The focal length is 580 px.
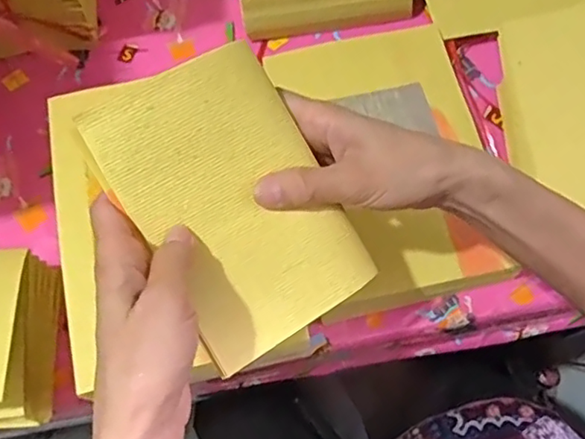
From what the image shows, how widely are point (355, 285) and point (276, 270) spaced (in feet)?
0.159

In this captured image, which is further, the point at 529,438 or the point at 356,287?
the point at 529,438

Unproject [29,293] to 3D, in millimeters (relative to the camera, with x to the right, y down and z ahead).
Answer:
(-193, 54, 430)

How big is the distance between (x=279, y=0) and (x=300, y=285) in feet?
1.026

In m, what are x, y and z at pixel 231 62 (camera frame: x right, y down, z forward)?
(-0.034, -0.088, 0.328)

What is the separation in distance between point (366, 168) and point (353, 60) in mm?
220

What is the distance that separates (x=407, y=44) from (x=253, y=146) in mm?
253

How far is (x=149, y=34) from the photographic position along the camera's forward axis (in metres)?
0.578

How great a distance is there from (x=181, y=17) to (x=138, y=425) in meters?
0.442

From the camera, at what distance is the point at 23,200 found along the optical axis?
0.508 meters

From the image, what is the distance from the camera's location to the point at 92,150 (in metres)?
0.307

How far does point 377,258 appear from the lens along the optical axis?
456 mm

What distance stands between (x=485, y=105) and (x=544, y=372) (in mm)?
587

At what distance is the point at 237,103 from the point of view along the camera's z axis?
32.6 centimetres

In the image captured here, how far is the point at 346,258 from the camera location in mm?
344

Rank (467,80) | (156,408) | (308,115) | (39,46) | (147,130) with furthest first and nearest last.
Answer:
(467,80) > (39,46) > (308,115) > (147,130) > (156,408)

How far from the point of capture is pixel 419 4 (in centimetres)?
56.3

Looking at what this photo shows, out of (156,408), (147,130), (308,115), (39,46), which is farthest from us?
(39,46)

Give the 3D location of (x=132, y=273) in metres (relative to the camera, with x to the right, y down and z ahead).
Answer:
(-0.078, 0.026, 0.283)

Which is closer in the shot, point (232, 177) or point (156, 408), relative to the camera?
point (156, 408)

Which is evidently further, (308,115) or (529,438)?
(529,438)

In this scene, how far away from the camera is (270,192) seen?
1.058 ft

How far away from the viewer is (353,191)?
327 mm
